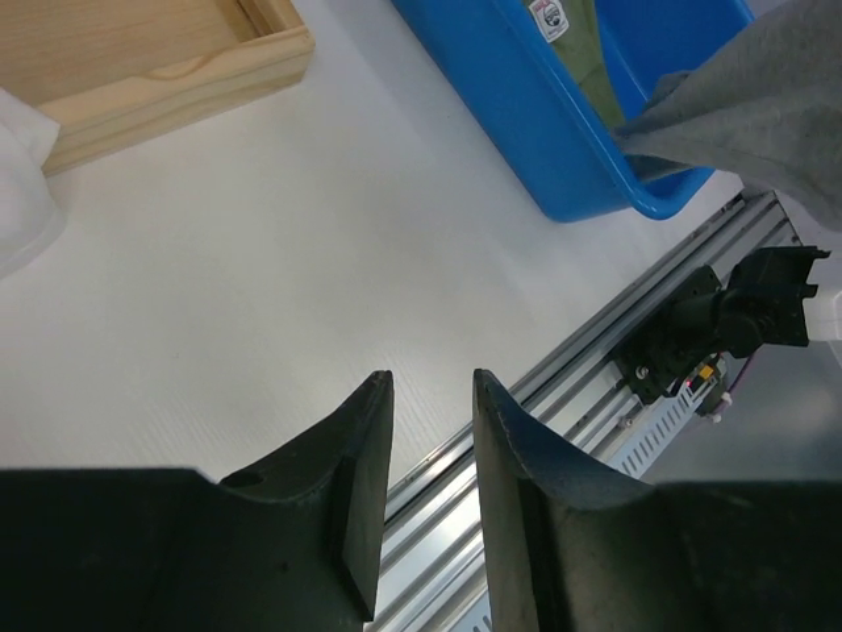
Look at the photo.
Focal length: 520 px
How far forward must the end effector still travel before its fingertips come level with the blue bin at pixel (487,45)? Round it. ~36 centimetres
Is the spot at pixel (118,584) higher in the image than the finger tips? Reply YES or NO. NO
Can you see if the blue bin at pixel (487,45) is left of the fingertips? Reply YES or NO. NO
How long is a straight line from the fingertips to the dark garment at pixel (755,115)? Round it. ~29 centimetres
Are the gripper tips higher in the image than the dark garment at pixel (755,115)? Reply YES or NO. NO
